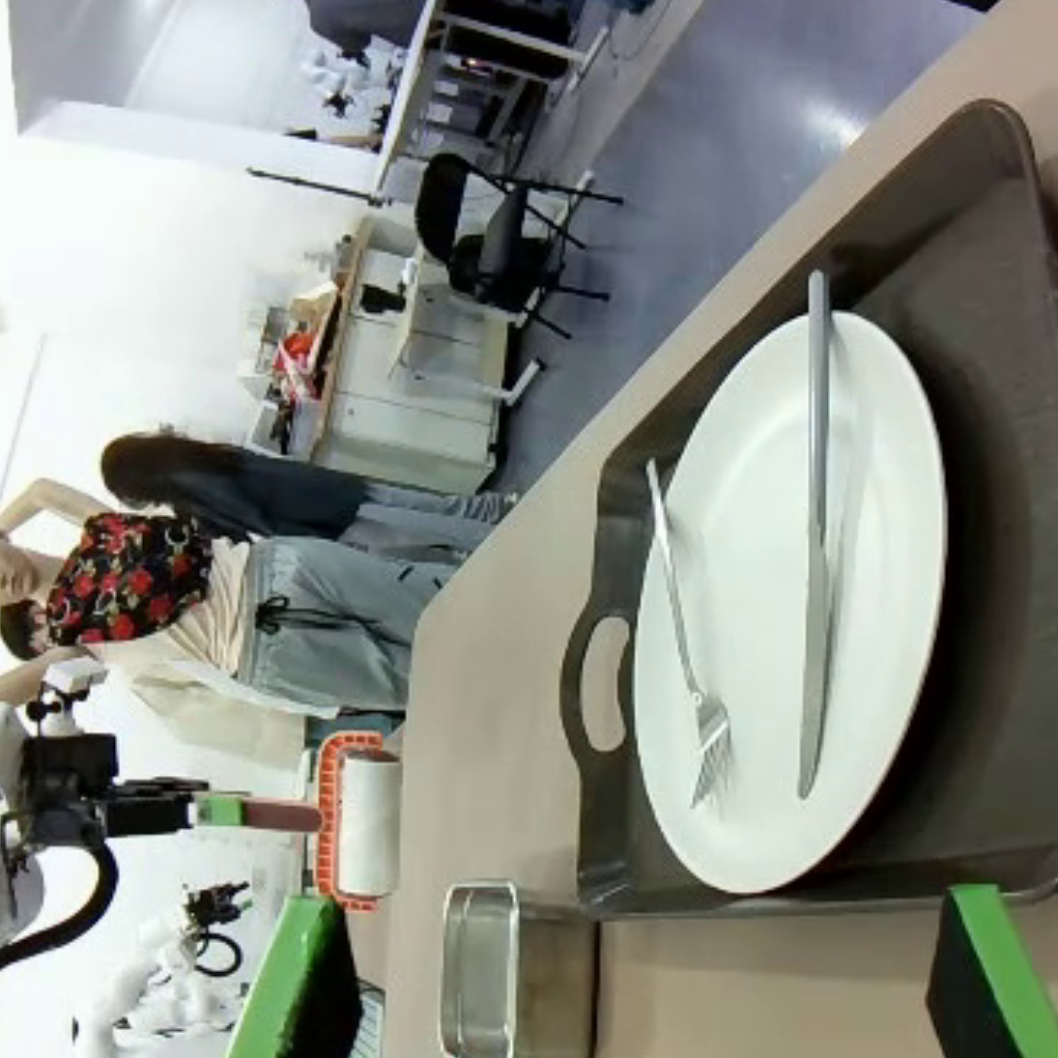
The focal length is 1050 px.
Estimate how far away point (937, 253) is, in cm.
40.6
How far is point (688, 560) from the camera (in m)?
0.544
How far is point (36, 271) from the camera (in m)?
4.309
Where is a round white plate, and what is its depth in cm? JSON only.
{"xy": [752, 688], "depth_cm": 47.6}
